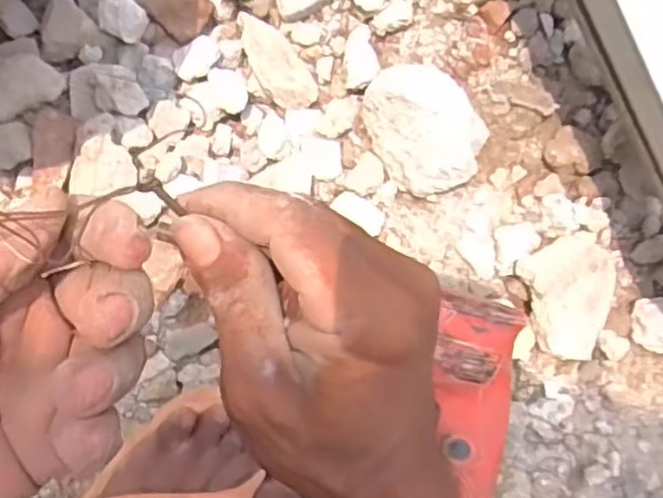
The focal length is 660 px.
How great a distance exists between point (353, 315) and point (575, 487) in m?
0.403

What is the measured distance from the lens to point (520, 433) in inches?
19.32

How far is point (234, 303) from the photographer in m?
0.217

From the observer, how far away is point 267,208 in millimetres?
206

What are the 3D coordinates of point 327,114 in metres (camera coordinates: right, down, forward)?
(-0.003, -0.098, 0.479)

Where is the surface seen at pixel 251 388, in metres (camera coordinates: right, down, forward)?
(-0.026, 0.045, 0.212)

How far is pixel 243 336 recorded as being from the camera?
21.6cm

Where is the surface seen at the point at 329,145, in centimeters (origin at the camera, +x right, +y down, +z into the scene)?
(-0.1, -7.5, 47.5)

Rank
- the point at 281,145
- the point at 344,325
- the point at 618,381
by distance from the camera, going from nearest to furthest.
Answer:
the point at 344,325 → the point at 281,145 → the point at 618,381

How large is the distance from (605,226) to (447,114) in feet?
0.532

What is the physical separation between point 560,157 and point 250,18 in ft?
0.810

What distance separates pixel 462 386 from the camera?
424mm

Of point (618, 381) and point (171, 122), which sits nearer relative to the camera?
point (171, 122)

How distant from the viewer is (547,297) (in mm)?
470

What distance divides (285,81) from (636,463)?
0.399 m

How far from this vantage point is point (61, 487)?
0.460 metres

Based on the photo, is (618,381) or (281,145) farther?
(618,381)

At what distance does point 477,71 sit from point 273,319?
0.343 m

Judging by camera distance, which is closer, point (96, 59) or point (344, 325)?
point (344, 325)

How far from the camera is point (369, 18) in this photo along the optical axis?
0.477m

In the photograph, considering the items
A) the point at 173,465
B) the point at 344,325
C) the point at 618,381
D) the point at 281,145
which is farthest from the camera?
the point at 618,381

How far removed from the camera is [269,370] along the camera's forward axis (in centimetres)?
21.3

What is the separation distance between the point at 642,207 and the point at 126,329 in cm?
43.6
